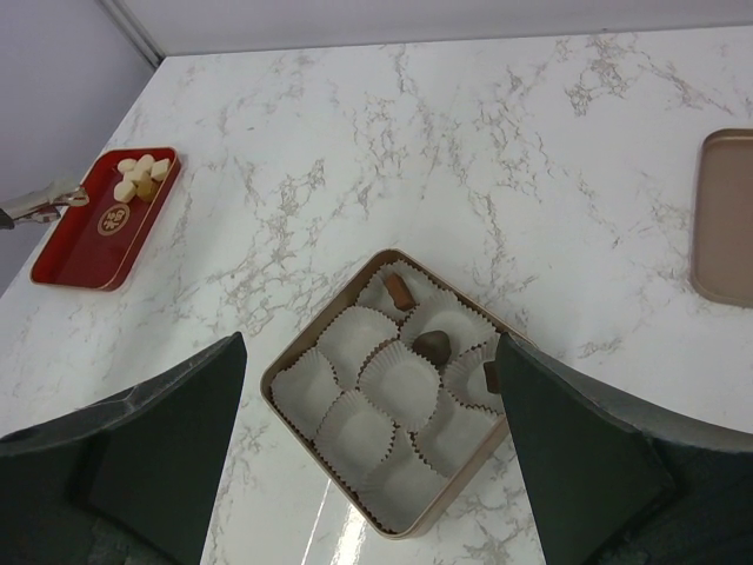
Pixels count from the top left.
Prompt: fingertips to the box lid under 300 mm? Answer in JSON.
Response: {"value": false}

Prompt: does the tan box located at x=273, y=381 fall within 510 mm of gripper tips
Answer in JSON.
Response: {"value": true}

